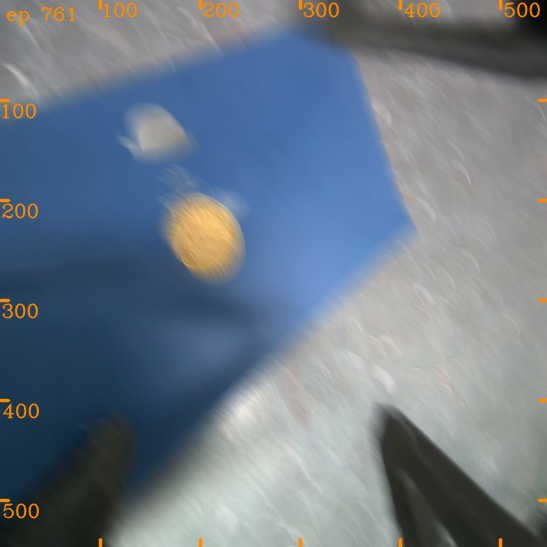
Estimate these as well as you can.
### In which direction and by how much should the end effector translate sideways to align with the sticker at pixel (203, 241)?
19mm to the left.

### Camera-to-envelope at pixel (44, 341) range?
87mm.

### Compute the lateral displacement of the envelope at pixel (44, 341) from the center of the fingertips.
60mm to the left.

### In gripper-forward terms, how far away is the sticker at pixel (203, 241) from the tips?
41mm.

